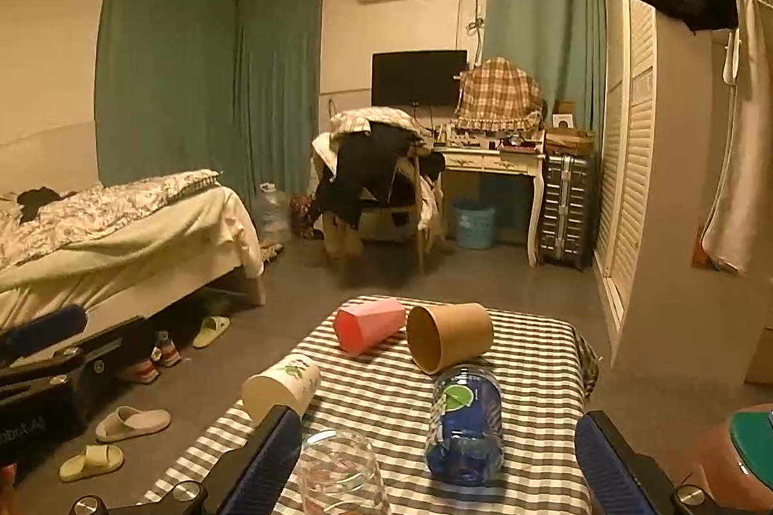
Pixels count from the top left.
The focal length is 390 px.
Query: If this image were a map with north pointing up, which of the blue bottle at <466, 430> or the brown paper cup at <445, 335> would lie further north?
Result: The brown paper cup
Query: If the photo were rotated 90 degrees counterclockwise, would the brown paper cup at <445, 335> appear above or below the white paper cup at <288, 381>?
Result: Above
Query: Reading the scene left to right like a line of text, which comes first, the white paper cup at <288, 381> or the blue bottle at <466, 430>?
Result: The white paper cup
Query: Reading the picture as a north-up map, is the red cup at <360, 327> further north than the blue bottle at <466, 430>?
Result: Yes
